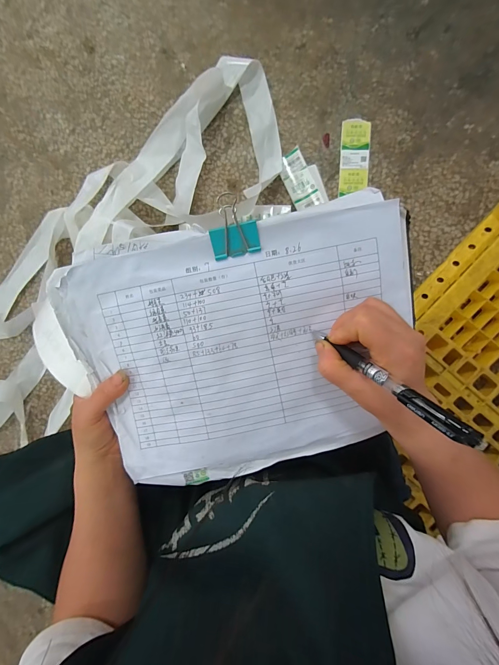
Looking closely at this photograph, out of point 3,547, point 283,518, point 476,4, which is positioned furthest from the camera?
point 476,4

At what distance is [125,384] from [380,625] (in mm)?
249

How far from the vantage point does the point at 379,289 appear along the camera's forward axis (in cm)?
27.2

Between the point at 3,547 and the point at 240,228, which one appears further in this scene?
the point at 3,547

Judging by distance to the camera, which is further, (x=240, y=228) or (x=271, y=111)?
(x=271, y=111)

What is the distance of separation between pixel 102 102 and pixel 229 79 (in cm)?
30.3

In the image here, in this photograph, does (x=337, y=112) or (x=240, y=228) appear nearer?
(x=240, y=228)

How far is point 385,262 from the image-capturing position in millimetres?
267

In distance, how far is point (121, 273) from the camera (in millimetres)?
261

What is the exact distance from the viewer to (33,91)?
695mm

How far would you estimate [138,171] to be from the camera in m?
0.661

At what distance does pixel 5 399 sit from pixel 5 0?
3.040 ft

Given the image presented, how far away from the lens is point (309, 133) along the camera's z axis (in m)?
0.658

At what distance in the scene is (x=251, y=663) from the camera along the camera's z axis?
174 mm

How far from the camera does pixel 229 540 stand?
10.63 inches

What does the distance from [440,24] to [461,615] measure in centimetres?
94.7

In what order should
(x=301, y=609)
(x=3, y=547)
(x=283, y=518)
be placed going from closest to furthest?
1. (x=301, y=609)
2. (x=283, y=518)
3. (x=3, y=547)

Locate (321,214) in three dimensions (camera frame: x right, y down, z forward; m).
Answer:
(0.062, -0.101, 0.254)

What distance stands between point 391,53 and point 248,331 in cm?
74.9

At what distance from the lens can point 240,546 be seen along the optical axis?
260mm

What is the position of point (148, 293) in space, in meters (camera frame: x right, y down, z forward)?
(-0.090, -0.035, 0.263)

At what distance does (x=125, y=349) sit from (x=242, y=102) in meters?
0.661

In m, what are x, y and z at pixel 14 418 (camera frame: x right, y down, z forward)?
(-0.610, 0.223, 0.768)
